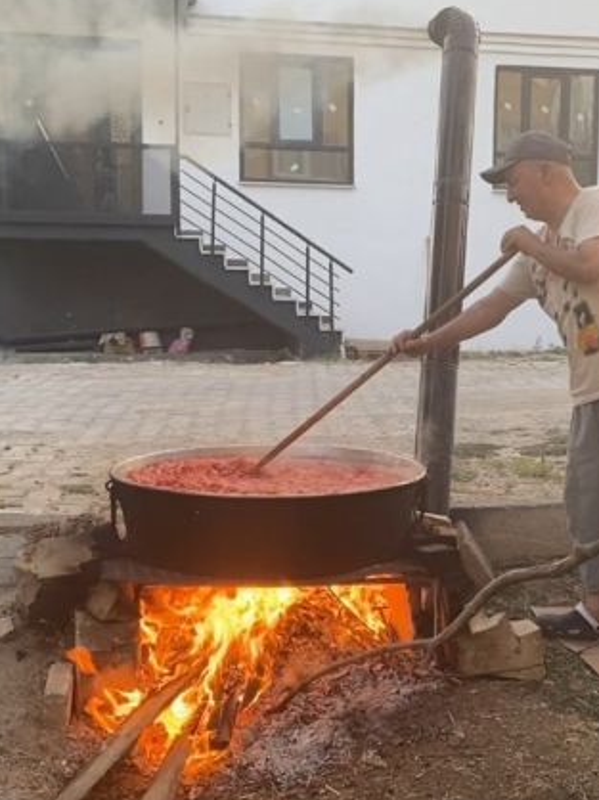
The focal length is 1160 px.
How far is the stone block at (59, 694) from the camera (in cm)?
366.1
